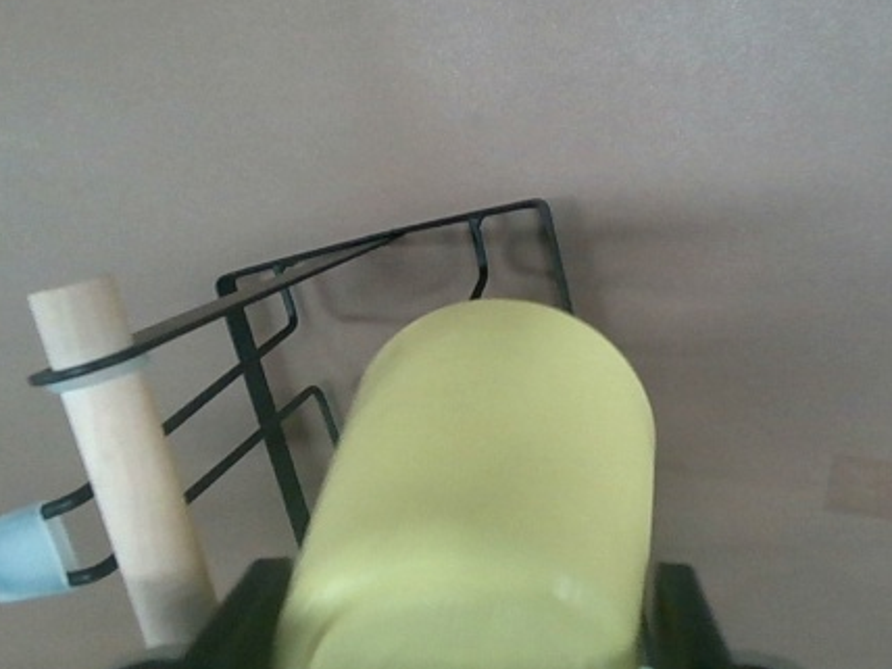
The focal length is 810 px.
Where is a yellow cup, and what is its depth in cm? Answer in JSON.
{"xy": [459, 632], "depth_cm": 12.2}
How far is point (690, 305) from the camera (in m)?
0.300
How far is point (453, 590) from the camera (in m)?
0.121
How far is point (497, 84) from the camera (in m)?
0.293
